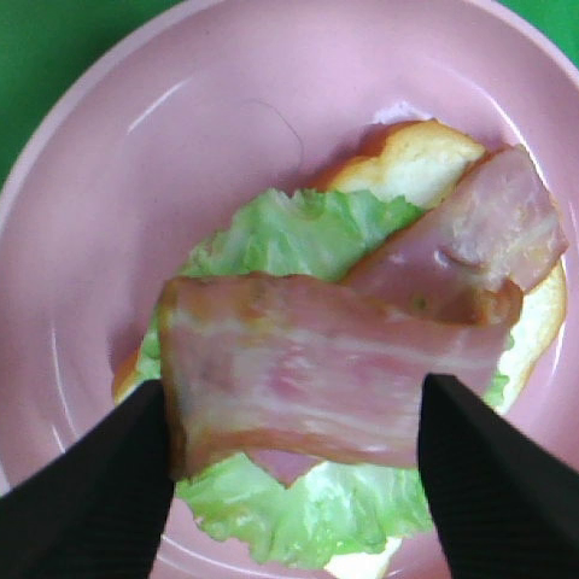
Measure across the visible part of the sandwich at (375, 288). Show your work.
Actual span ≈ 14.3 cm
Edge pixels: (210, 536), (475, 140)
Span in pixels = √((475 - 210)² + (536 - 140)²) = 476 px
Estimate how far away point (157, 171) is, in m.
0.174
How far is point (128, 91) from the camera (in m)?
0.155
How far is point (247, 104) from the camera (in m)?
0.179
